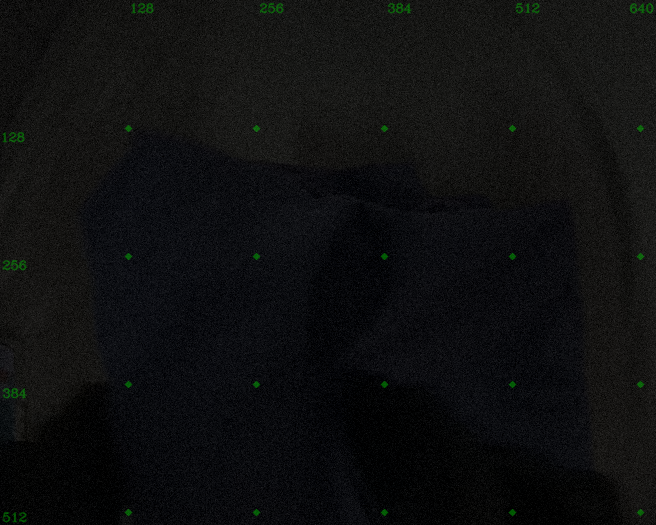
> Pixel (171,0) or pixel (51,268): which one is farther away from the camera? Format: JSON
{"answer": "pixel (171,0)"}
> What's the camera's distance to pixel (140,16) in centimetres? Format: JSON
{"answer_cm": 20.2}
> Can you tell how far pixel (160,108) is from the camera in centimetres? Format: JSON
{"answer_cm": 18.3}
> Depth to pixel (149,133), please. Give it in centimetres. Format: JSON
{"answer_cm": 17.7}
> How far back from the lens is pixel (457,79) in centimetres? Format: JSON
{"answer_cm": 19.3}
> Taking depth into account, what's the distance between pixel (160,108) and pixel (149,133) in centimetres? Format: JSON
{"answer_cm": 2.2}
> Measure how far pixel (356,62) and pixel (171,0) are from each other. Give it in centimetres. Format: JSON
{"answer_cm": 18.8}
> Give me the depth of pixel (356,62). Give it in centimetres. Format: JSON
{"answer_cm": 19.2}
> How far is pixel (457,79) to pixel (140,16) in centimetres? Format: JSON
{"answer_cm": 27.5}
